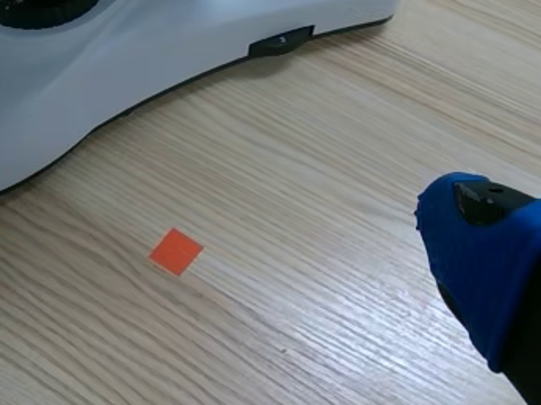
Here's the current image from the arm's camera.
> Camera distance of the spot at x=61, y=257?
Options: 0.293 meters | 0.041 meters | 0.079 meters | 0.152 meters
0.293 meters
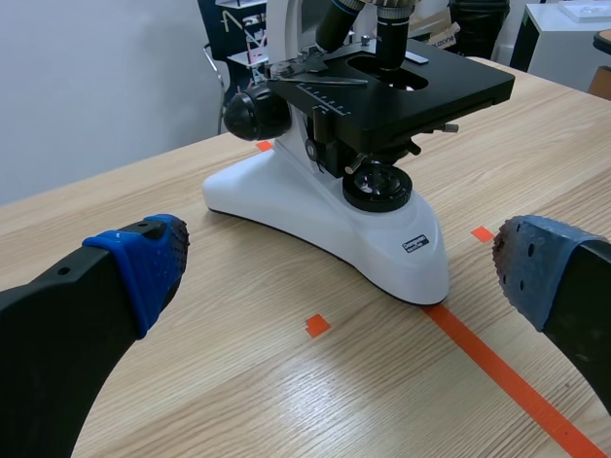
> Camera distance of the spot at x=223, y=20?
Options: 2.529 meters | 1.235 meters
1.235 meters
